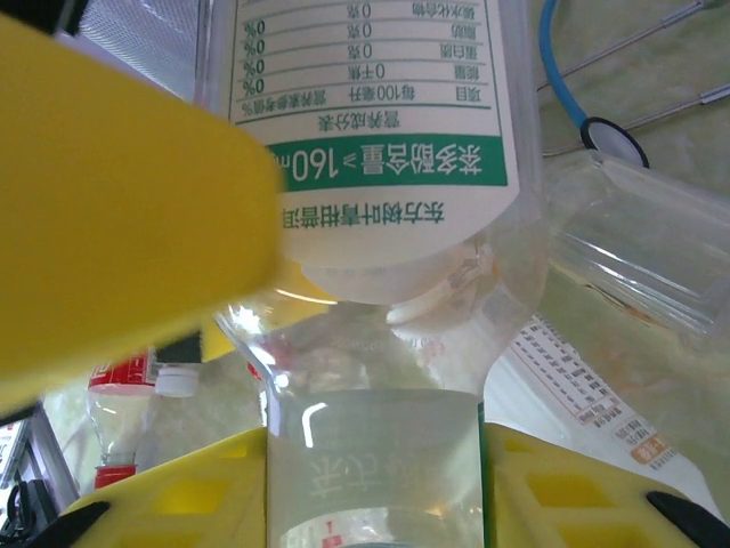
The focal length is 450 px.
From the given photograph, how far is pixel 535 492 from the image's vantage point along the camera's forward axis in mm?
69

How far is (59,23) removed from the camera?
0.109 metres

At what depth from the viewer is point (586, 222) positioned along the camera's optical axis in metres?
0.261

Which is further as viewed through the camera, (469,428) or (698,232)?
(698,232)

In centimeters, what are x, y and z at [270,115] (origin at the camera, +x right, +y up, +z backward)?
(-1.6, 2.6, -7.2)

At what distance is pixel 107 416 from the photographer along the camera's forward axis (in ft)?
1.301

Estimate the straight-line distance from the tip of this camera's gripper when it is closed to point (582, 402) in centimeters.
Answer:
11.9

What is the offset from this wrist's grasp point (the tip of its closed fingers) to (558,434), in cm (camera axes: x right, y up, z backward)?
(7.4, -2.7, -8.2)

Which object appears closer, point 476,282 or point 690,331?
point 476,282

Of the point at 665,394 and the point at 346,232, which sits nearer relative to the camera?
the point at 346,232

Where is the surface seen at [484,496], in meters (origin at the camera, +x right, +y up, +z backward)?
(0.020, -0.037, -0.074)

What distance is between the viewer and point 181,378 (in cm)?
35.4

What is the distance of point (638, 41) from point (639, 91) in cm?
3.9

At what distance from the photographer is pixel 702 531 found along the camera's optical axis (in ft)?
0.176

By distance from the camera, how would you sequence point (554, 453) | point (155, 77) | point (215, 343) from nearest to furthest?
point (554, 453)
point (215, 343)
point (155, 77)

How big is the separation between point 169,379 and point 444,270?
339 mm

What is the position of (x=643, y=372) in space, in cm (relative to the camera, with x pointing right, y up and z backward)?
(13.9, -4.9, -22.2)

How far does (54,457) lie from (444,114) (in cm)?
59.5

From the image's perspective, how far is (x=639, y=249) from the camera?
9.51 inches

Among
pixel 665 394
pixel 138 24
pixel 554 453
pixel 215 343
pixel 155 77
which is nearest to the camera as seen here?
pixel 554 453

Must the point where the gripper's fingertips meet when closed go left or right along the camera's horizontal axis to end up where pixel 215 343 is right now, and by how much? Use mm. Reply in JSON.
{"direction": "left", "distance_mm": 49}

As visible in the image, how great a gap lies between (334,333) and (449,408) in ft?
0.078

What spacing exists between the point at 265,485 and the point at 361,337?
2.9 centimetres

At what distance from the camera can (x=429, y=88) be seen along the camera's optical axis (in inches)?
2.87

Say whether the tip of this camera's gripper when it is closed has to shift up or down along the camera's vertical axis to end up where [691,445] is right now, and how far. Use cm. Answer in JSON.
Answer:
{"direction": "down", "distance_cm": 4.2}

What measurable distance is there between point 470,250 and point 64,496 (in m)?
0.556

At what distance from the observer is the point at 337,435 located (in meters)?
0.073
